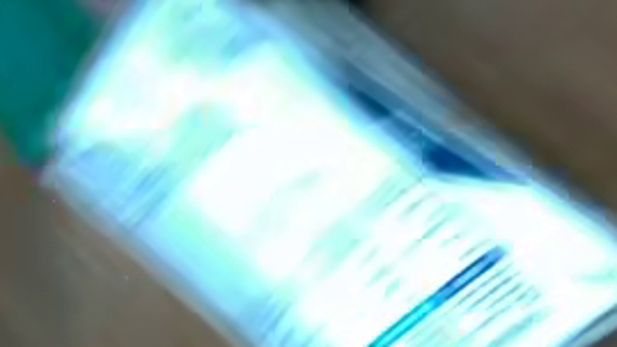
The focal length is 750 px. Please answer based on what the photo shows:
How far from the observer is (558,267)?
0.480 feet

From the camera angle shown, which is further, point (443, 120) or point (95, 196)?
point (95, 196)

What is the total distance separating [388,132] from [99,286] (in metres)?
0.12

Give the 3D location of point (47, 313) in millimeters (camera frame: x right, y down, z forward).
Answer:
(-82, 44, 235)

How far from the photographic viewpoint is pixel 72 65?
18.3 cm

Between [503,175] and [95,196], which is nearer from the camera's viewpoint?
[503,175]

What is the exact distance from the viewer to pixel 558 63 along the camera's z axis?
161 millimetres

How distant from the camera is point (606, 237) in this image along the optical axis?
0.467ft

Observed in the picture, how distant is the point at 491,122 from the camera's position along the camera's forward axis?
16.9 centimetres

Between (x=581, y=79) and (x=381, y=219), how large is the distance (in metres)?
0.05

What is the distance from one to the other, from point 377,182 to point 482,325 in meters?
0.04

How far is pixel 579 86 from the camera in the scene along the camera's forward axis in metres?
0.16

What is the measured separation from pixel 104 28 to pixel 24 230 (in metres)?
0.08

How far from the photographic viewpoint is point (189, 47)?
6.17 inches

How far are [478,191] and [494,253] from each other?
1.4 cm

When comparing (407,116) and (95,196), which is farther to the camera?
(95,196)

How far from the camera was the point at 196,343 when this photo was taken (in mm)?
216

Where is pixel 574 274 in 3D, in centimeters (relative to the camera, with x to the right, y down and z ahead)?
(5.3, 2.0, 14.6)

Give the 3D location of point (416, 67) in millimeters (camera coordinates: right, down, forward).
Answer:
(25, -24, 172)

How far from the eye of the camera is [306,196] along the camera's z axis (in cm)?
15.8

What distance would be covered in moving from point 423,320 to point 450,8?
0.07 m
